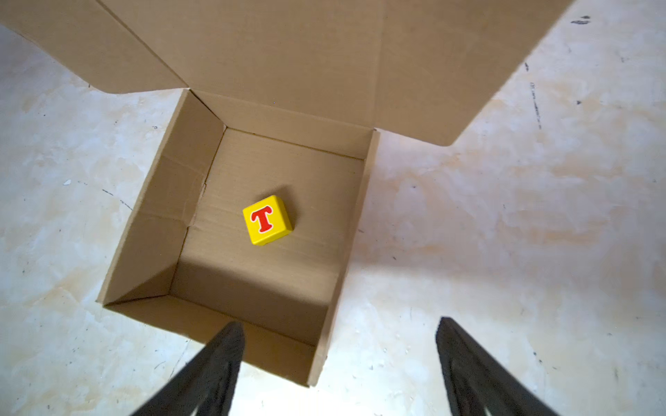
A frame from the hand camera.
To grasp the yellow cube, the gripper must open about 3 cm.
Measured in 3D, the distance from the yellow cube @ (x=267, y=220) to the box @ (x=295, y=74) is 10 cm.
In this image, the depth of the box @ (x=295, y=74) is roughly 13 cm.
